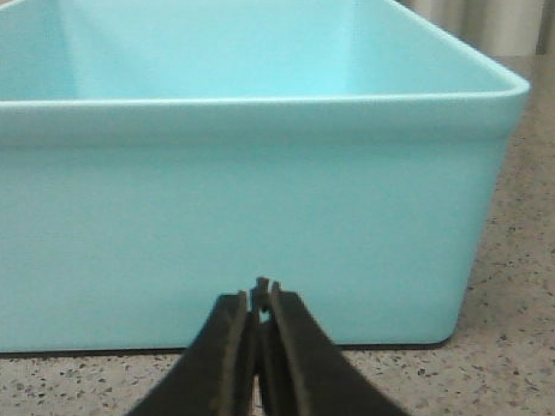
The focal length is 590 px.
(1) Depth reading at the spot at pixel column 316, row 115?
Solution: 17.6 centimeters
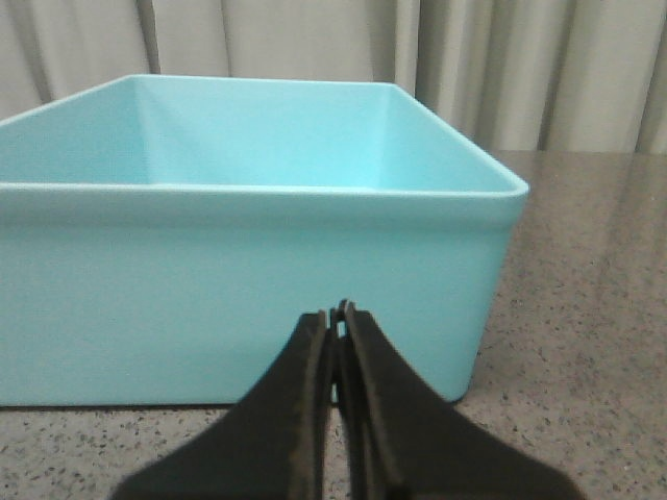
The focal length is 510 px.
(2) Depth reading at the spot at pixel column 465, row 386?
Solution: 23.1 centimeters
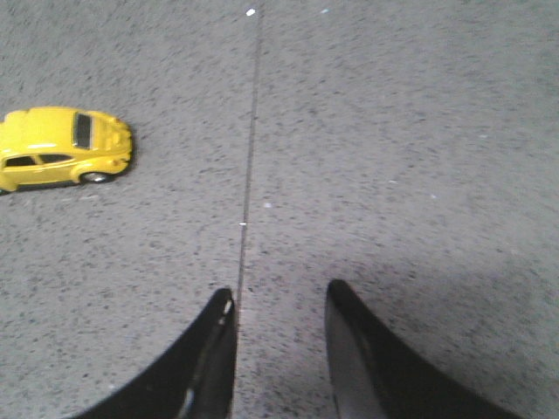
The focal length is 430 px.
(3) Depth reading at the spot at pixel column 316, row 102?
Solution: 31.2 centimeters
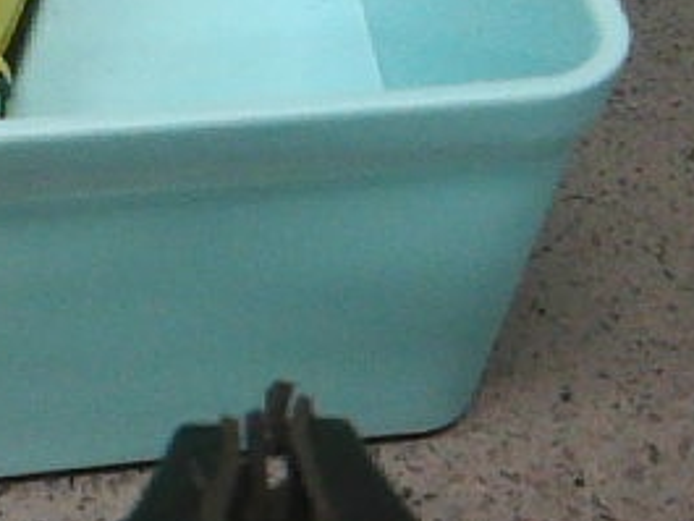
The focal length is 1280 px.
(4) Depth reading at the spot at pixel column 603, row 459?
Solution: 25.9 centimeters
